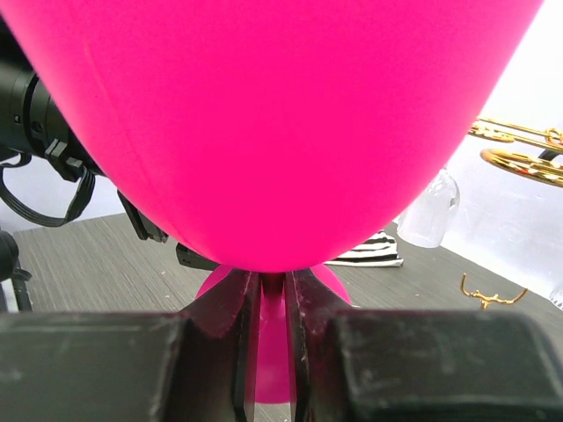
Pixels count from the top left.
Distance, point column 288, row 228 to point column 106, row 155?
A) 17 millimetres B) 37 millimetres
B
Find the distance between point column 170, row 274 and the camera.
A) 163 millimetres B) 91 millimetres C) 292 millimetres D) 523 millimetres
D
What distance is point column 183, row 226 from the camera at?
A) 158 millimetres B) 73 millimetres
B
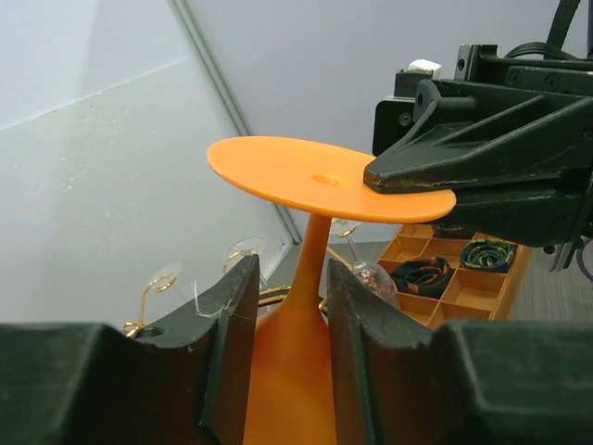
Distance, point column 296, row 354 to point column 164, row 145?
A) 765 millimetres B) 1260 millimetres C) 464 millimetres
A
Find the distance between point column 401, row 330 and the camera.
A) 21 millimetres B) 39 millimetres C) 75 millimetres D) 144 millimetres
C
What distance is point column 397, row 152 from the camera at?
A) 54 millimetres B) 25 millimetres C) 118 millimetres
C
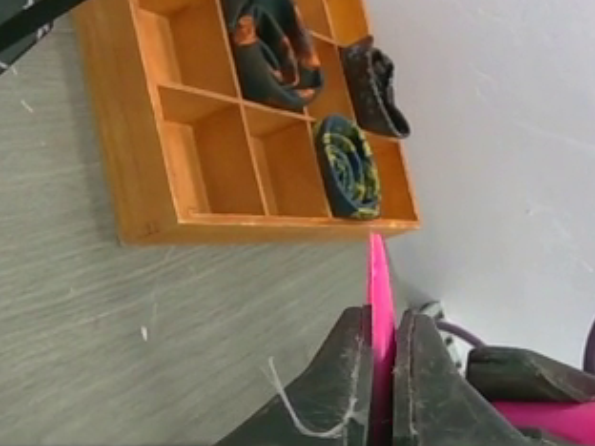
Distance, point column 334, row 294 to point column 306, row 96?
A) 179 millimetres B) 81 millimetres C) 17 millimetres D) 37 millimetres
A
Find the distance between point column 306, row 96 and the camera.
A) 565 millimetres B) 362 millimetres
A
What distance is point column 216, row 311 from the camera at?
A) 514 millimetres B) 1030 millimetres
A
